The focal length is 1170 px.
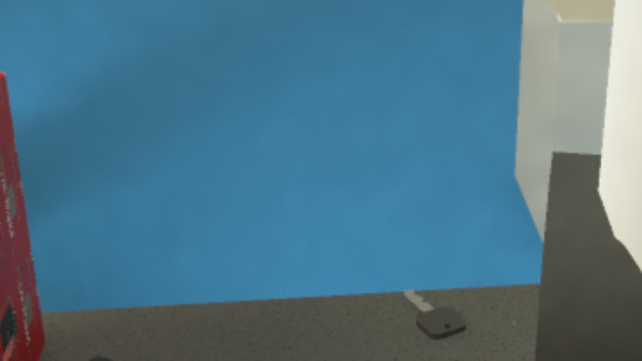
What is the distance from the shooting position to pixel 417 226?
231.4cm

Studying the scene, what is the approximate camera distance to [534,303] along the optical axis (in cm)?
69.9

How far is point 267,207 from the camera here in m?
2.41

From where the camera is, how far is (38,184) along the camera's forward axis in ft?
8.31

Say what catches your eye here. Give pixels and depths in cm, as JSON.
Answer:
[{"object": "key", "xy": [434, 319], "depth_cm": 68.1}]
